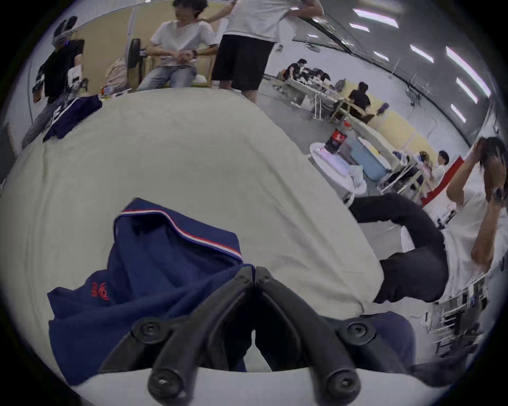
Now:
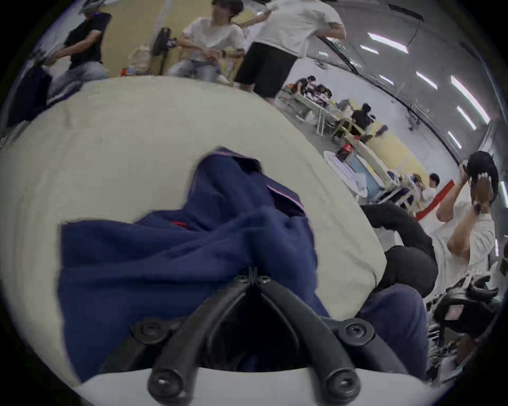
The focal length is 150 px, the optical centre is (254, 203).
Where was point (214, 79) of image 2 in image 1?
[190, 83]
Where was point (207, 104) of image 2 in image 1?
[165, 121]
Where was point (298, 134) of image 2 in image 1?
[274, 131]
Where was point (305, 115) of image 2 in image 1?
[301, 100]
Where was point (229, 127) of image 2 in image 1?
[180, 148]
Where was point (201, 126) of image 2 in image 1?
[148, 156]
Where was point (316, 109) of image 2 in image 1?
[311, 93]
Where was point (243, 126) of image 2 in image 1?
[199, 141]
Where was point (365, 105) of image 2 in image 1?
[362, 84]
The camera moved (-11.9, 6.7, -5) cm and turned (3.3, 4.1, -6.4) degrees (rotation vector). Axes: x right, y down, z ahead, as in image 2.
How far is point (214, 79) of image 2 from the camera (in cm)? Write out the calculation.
Match in image 1: (190, 83)
Lens distortion: too large to triangulate
Depth ≈ 86.4 cm
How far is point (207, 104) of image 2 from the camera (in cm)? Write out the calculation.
Match in image 1: (165, 121)
Lens distortion: too large to triangulate
Depth ≈ 42.1 cm
